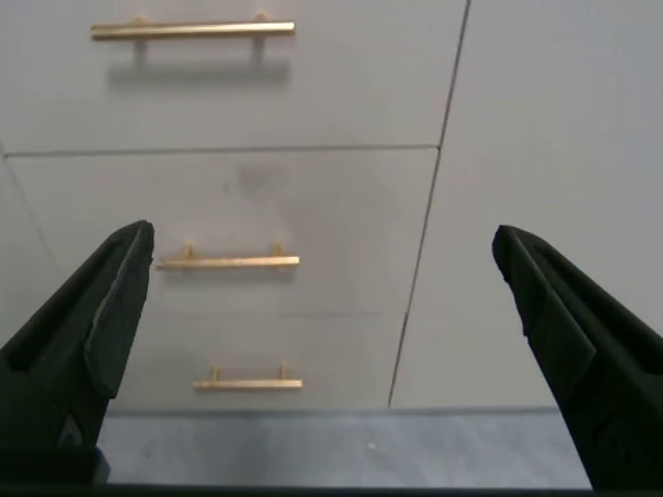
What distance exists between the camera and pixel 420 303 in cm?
52.4

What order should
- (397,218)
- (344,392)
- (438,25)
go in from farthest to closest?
(344,392) → (397,218) → (438,25)

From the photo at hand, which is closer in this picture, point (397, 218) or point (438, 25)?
point (438, 25)

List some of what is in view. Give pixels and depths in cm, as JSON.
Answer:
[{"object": "drawer handles", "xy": [229, 260], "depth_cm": 44.7}]

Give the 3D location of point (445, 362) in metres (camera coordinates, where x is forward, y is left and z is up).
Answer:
(0.606, -0.147, -0.149)

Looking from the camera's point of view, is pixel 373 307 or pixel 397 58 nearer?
pixel 397 58

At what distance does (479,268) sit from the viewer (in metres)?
0.50

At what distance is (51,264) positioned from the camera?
0.45 m

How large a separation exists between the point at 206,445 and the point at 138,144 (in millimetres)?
541

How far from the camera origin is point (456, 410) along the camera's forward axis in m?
0.77

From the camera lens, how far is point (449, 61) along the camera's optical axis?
0.35 meters

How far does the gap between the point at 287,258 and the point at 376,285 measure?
0.11m

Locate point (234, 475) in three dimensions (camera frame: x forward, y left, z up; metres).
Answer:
(0.687, 0.151, -0.350)

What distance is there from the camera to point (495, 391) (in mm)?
664

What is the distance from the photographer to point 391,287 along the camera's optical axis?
1.653 ft

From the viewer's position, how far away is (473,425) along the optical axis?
2.508 ft

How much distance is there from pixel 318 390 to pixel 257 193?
332 millimetres

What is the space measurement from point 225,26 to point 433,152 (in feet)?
0.65
